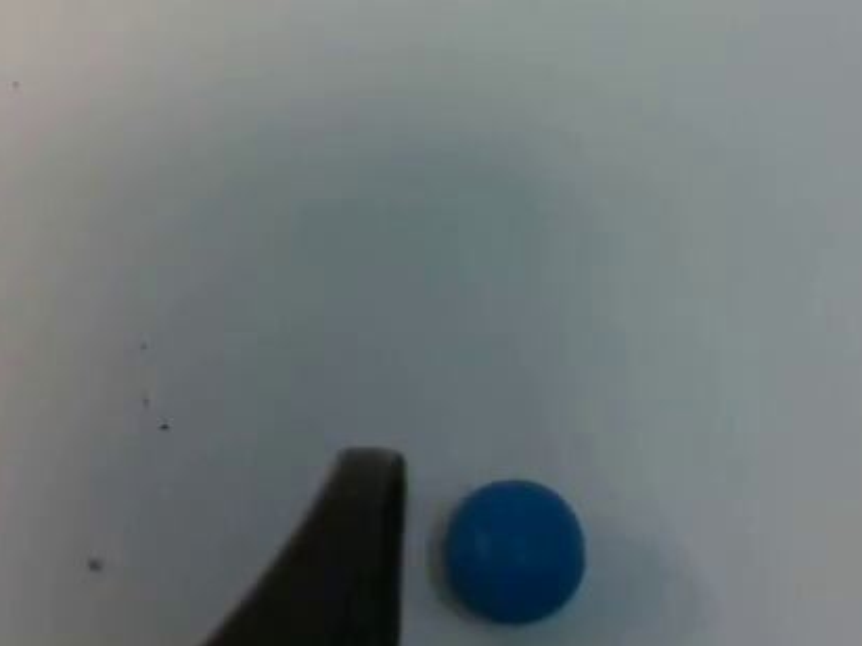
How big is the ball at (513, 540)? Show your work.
Real size ≈ 4.2 cm
Opposite edges: (513, 481), (513, 624)
Size in pixels = 624 - 481 = 143 px
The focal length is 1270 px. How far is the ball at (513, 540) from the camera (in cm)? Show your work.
Distance = focal length * real size / size in pixels = 1270 * 4.2 / 143 = 37.3 cm
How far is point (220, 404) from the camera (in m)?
0.44
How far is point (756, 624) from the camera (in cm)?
41.2
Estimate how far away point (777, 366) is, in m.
0.47
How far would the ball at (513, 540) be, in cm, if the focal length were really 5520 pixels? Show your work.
Distance = focal length * real size / size in pixels = 5520 * 4.2 / 143 = 162.1 cm
